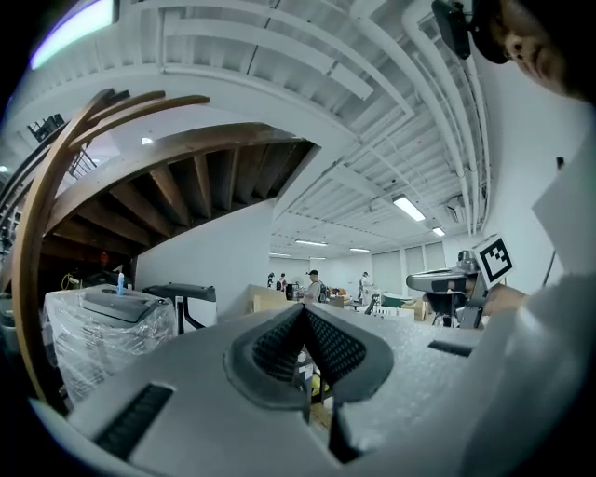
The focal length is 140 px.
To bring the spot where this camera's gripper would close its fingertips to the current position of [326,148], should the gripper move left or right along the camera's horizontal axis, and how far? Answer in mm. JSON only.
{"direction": "right", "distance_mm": 220}

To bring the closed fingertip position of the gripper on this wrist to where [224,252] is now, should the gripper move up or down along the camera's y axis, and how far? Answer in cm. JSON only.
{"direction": "down", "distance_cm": 15.7}

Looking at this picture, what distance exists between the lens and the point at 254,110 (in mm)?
766

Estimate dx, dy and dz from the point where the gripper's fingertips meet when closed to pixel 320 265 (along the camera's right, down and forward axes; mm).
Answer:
(904, 1267, 6187)

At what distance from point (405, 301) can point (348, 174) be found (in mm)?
4886

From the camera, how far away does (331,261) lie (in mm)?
6182

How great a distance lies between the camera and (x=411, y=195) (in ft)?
6.55

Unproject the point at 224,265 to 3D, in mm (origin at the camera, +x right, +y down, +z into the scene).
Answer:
(-1000, 394, 1702)

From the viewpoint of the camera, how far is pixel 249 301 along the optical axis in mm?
1692

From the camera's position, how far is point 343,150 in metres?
1.13

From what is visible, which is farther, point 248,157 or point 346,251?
point 346,251

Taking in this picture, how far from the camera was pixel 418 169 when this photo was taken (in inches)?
56.95

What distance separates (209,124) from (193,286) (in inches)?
60.39

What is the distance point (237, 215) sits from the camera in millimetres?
1880

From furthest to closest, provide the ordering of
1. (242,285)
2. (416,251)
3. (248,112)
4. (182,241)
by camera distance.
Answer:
(416,251), (242,285), (182,241), (248,112)

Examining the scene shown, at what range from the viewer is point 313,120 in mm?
864

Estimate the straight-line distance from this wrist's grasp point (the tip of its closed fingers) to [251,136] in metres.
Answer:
1.05

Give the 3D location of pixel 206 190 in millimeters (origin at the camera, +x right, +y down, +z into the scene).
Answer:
(-872, -422, 1123)

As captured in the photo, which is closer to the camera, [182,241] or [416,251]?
[182,241]

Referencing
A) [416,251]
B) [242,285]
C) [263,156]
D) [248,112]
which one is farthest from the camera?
[416,251]

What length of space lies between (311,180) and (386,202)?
1.30 m

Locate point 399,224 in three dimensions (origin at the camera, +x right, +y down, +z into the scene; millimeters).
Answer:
(2685, -304, 3349)

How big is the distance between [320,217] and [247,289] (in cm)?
221.2

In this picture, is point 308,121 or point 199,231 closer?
point 308,121

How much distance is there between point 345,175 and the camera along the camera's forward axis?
63.37 inches

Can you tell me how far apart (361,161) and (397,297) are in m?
5.17

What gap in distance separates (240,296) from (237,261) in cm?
48.8
